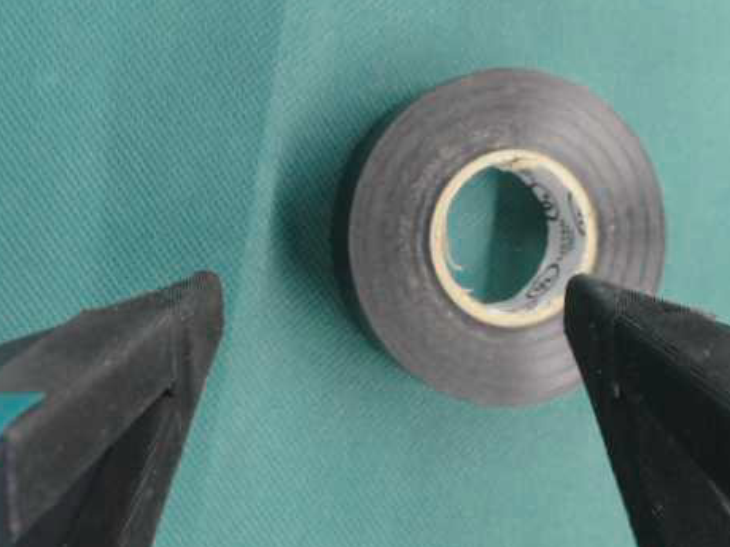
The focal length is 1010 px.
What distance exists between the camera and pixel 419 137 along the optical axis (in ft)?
0.661

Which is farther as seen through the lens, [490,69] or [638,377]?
[490,69]

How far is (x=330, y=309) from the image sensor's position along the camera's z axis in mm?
217

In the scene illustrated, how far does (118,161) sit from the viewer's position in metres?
0.203

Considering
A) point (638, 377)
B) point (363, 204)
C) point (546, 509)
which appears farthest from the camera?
point (546, 509)

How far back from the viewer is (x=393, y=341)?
0.202 meters

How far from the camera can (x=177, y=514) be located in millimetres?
211

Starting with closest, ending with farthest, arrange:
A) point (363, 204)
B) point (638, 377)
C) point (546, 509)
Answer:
point (638, 377) → point (363, 204) → point (546, 509)

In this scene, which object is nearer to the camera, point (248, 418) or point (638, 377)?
point (638, 377)

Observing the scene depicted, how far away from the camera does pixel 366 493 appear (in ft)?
0.728

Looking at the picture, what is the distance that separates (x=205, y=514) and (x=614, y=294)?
0.357ft

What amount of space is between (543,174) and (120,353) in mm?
116

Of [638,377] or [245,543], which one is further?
[245,543]

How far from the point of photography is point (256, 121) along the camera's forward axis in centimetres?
21.0

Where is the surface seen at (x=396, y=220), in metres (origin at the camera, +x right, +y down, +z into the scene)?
(0.006, -0.011, 0.201)

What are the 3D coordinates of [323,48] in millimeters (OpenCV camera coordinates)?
(-9, -48, 213)

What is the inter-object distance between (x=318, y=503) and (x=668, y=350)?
119 mm

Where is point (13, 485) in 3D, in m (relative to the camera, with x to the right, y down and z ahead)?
(-0.035, 0.021, 0.100)

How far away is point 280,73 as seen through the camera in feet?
0.692

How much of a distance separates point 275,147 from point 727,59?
11.1cm

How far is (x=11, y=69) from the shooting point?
197 mm

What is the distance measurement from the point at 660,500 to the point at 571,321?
0.141ft

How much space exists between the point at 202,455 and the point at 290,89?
79 mm
